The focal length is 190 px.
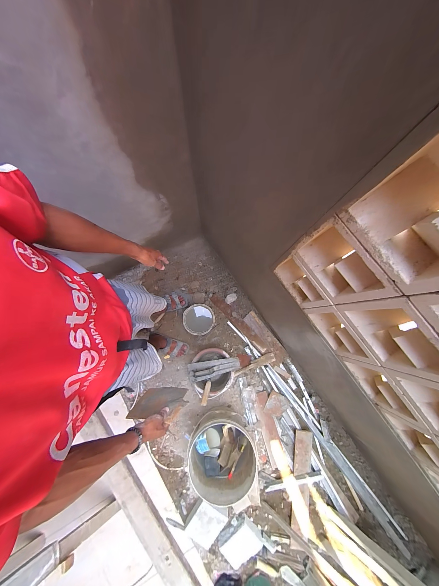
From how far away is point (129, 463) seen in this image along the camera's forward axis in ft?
3.53

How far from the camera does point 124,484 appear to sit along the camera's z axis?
1047 mm

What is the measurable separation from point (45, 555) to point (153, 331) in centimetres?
88.8

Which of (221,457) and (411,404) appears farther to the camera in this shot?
(221,457)

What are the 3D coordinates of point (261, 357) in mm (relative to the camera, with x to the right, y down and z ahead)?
(259, 400, 1203)

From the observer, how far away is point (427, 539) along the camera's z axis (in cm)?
93.3

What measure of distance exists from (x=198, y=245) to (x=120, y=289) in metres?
0.79

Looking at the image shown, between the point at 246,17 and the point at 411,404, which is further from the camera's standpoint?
the point at 411,404

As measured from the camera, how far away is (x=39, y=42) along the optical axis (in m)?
0.35

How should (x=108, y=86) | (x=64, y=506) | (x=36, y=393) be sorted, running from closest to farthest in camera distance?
(x=36, y=393), (x=64, y=506), (x=108, y=86)

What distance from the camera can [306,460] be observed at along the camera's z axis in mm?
1090

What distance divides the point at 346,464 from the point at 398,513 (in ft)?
1.22

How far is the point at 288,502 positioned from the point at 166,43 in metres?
1.85

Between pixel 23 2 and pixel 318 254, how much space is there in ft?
2.32

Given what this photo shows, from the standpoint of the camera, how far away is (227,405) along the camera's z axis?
1.18 m

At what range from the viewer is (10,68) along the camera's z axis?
0.36 meters

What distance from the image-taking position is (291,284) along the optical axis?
27.60 inches

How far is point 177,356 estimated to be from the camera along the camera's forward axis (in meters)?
1.21

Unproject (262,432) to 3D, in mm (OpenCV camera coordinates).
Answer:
(246, 801, 1115)

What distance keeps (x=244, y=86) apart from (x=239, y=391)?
1.32 meters

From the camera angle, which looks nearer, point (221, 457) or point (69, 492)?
point (69, 492)

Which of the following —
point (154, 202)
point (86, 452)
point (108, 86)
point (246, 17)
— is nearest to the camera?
point (246, 17)

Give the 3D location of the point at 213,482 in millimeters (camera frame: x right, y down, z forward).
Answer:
(-26, 893, 918)
